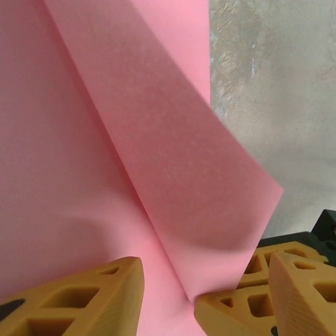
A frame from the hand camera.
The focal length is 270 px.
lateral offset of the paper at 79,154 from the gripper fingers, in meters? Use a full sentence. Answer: The TCP must translate sideways to align with the paper at 79,154, by 0.039 meters to the left.
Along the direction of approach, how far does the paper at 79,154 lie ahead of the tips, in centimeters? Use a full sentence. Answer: The approach-axis offset between the TCP and the paper at 79,154 is 0.8 centimeters.
